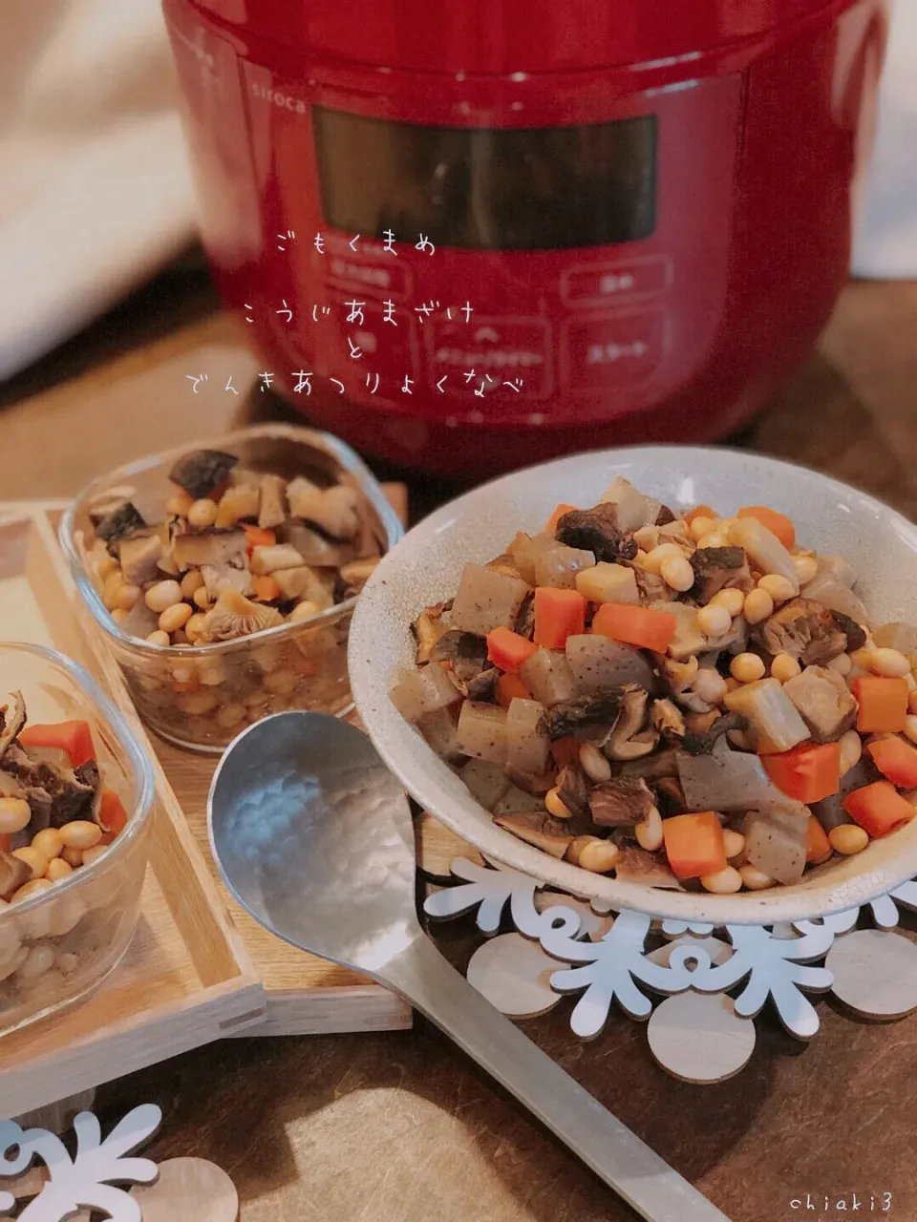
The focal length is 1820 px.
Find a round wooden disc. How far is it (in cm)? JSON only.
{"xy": [699, 1038], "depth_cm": 41.4}
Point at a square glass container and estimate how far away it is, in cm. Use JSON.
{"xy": [256, 659], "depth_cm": 47.7}
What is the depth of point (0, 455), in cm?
61.7
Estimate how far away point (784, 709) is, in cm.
41.2
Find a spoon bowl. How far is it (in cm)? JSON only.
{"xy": [315, 837], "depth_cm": 44.6}
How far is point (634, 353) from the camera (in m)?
0.487
